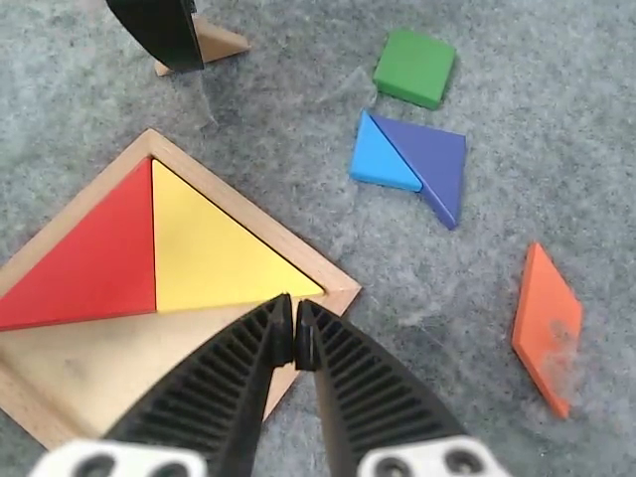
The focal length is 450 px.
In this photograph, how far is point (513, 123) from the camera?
237 millimetres

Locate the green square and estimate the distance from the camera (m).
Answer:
(416, 67), 0.232 m

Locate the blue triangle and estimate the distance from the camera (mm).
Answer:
[383,160], 213 mm

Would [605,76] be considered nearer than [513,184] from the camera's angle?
No

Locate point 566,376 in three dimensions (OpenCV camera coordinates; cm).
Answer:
(10.7, 6.1, 20.0)

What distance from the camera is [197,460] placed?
7.1 centimetres

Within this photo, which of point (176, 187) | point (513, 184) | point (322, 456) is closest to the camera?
point (322, 456)

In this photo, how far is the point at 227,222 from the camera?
0.655 ft

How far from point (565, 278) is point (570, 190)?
0.047 metres

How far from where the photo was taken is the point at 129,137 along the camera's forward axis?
0.215 meters

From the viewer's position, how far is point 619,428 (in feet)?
0.643

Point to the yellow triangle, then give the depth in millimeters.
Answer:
[214,243], 196 millimeters

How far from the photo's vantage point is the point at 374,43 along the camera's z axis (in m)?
0.243

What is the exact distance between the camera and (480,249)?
21.4cm

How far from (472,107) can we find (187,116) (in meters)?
0.147

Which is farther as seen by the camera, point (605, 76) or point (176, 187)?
point (605, 76)

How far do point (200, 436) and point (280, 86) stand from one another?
0.188m

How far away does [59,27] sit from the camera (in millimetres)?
231

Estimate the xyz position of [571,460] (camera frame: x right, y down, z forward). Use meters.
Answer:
(0.104, 0.094, 0.190)

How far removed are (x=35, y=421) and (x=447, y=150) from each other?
0.697 feet
